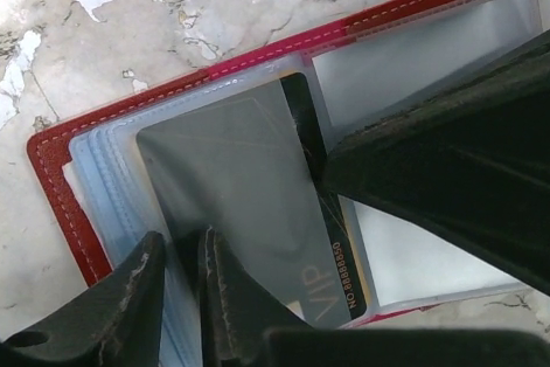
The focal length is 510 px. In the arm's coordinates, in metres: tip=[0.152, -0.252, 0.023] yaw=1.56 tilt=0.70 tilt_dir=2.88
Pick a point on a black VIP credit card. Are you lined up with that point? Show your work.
Black VIP credit card: pixel (234, 156)
Going straight down, the gripper lands at: (183, 240)
Offset right in the image ≈ 0.015 m
Offset up in the image ≈ 0.025 m
Image right, in the arm's axes = (cos(yaw), sin(yaw)) = (cos(1.56), sin(1.56)) = (0.011, 1.000)
Image up, in the arm's axes = (-sin(yaw), cos(yaw)) = (-1.000, 0.011)
Move = offset right × image right + offset up × image up = 0.015 × (0.011, 1.000) + 0.025 × (-1.000, 0.011) = (-0.025, 0.015) m
Target = tip + move = (0.152, -0.252) + (-0.025, 0.015) = (0.127, -0.237) m
Length of the move = √((-0.025)² + 0.015²) = 0.029 m
Lined up (within 0.02 m)? 0.029 ≥ 0.02, so no
